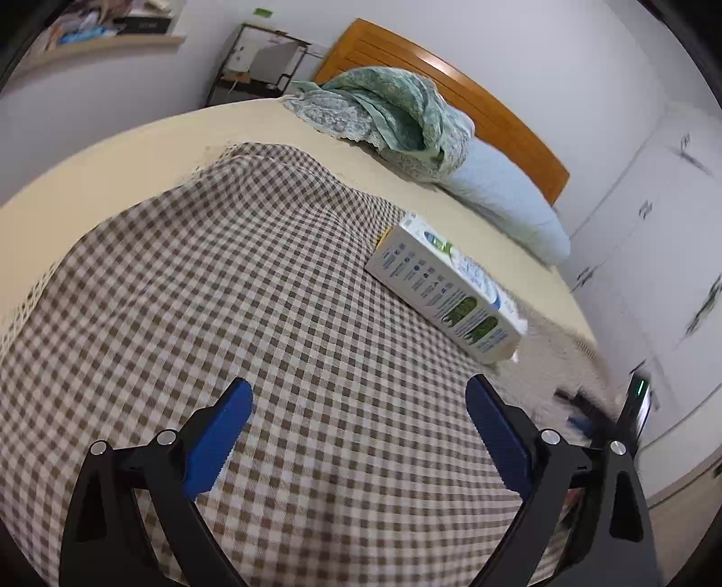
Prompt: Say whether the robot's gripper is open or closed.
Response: The gripper is open, with its two fingers spread wide apart.

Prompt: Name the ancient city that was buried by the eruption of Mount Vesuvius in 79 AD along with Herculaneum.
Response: Pompeii

Prompt: Find the distance between the carton at [445, 289] and point [252, 128]. A rough figure will do.
Response: approximately 51 centimeters

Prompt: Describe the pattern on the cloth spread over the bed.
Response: It has a small brown and white checked pattern.

Prompt: Point [397, 169] to the checked blanket at [253, 289], how far? A rough figure will do.
Response: approximately 72 centimeters

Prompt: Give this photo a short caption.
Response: Robot gripper over a bed with a box

Prompt: how much further back is point [567, 349] compared to point [252, 128]
A rough figure will do.
Response: approximately 11 centimeters

